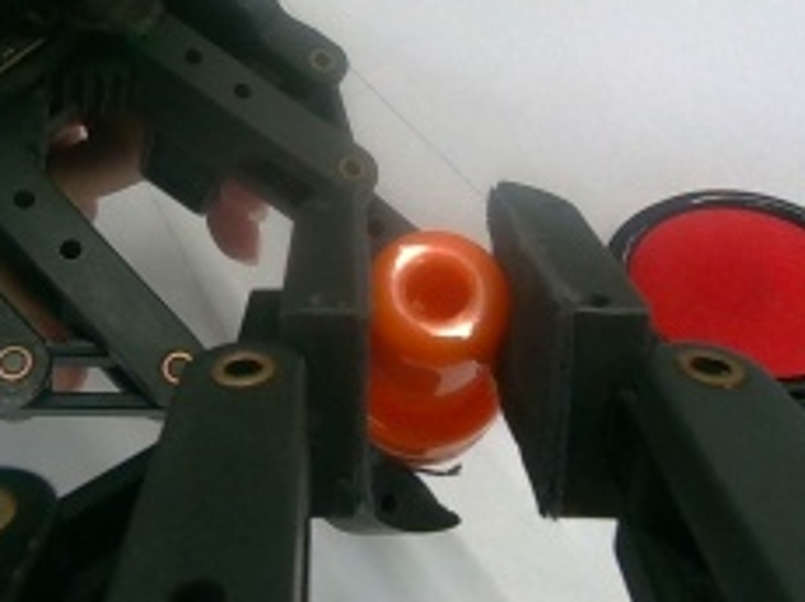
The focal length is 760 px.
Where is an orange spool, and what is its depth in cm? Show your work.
Pixel: (439, 323)
Endpoints: (434, 460), (441, 233)
Size in the image = sqrt((441 - 434)^2 + (460 - 233)^2) = 227 px
Real size ≈ 2.8 cm
Distance = focal length * real size / size in the image = 760 * 2.8 / 227 = 9.4 cm
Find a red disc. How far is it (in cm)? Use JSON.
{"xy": [754, 288], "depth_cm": 19.1}
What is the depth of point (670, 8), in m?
0.307
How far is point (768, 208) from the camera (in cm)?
20.8
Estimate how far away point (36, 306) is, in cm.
12.4
